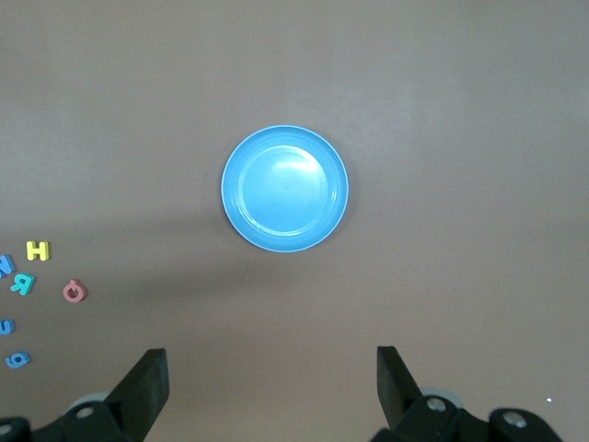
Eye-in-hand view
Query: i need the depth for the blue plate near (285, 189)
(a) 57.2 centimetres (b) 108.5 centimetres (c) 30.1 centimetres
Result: a
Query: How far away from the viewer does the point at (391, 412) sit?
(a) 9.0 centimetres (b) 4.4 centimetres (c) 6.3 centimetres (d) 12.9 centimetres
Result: d
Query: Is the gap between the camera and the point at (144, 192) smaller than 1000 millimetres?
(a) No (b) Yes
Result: b
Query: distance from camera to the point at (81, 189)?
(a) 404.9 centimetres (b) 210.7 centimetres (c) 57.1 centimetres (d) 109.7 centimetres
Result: c
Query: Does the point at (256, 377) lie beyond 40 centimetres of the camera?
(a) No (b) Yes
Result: b
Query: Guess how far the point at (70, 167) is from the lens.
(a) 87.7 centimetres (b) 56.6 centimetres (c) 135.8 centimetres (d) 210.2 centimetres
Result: b
